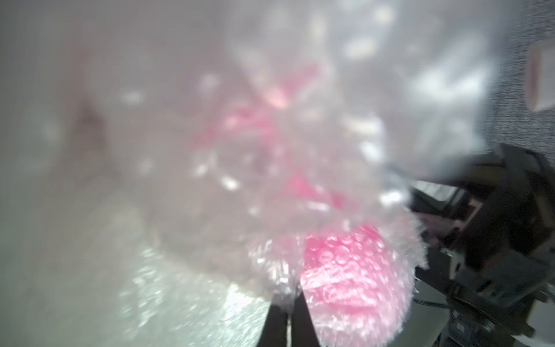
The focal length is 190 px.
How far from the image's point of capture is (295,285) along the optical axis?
8.5 cm

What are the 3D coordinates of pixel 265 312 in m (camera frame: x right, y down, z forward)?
(-0.007, 0.051, 0.078)

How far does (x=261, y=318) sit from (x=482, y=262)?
151 mm

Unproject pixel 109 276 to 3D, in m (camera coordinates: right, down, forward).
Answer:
(-0.108, 0.058, 0.120)

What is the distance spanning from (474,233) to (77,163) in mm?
249

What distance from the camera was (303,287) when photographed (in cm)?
10.3

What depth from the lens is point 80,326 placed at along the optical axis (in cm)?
11.9

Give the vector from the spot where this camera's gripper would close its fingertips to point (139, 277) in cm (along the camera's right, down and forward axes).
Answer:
(-9.5, 1.2, 3.2)

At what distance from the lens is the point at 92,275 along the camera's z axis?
116mm

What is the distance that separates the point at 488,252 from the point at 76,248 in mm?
251

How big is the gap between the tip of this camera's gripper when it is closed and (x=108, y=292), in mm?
116

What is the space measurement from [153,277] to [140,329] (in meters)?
0.04

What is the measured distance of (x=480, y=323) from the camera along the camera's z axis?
281mm

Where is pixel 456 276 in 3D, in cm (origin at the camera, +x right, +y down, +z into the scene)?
(13.1, 7.1, 14.6)

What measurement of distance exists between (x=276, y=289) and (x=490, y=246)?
5.67 inches

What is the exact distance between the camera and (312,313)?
104mm

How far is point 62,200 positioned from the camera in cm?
10.0

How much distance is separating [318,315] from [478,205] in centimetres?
13.3

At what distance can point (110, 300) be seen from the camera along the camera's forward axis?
0.12 m

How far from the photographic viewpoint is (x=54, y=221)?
0.10 metres
